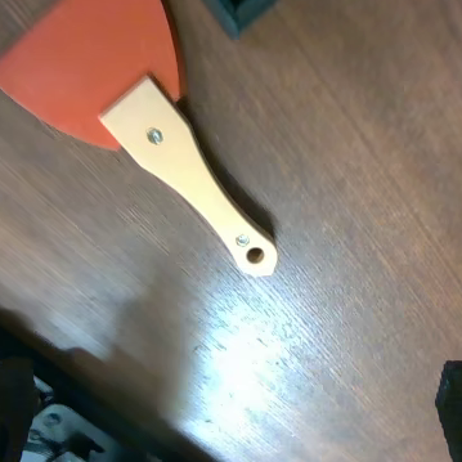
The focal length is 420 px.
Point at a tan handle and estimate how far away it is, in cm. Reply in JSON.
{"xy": [146, 122], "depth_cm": 21.2}
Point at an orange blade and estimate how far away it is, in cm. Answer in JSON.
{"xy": [98, 44], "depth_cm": 20.3}
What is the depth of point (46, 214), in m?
0.25
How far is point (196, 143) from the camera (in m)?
0.22
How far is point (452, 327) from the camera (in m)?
0.29
